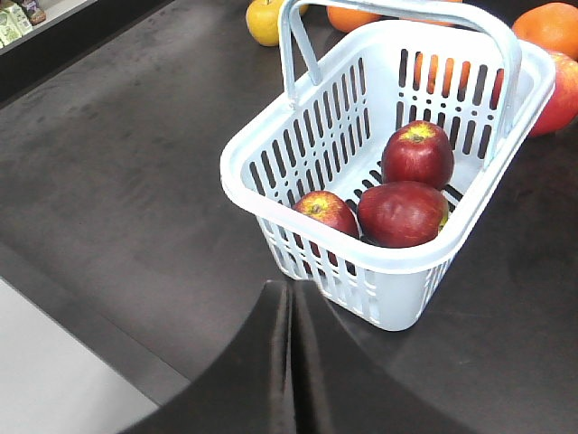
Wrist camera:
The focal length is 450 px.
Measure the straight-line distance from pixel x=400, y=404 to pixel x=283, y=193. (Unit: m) 0.363 m
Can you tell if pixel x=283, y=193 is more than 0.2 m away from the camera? yes
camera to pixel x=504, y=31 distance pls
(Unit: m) 0.261 m
